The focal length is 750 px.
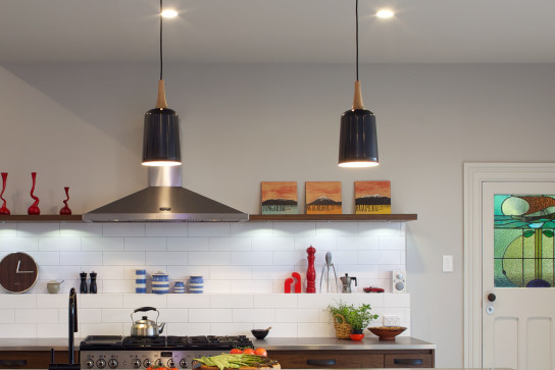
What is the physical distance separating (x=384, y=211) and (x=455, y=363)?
4.04 feet

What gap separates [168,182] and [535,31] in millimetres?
2524

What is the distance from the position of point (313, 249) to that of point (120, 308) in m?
1.46

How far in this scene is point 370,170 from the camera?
5.64 m

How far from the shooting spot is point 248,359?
3.06m

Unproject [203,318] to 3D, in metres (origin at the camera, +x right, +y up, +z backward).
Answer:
(-0.53, -0.96, -5.33)

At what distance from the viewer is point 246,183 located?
556 cm

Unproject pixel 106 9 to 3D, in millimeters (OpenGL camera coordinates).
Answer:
(-994, 1009, -4381)

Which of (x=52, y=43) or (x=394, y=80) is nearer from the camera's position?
(x=52, y=43)

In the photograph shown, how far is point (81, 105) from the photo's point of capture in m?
5.42

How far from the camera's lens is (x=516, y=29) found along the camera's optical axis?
515 cm

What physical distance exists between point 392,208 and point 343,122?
226cm

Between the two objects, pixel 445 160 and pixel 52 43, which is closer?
pixel 52 43

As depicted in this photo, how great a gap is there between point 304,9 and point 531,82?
2207 mm

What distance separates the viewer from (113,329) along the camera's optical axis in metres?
5.20

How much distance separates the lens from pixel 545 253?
19.2 feet

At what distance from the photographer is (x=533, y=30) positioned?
17.0ft

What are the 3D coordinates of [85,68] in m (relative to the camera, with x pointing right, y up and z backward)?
(-1.40, 0.85, -5.45)

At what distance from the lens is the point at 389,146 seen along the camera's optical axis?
5775mm

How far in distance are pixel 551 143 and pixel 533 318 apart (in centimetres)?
129
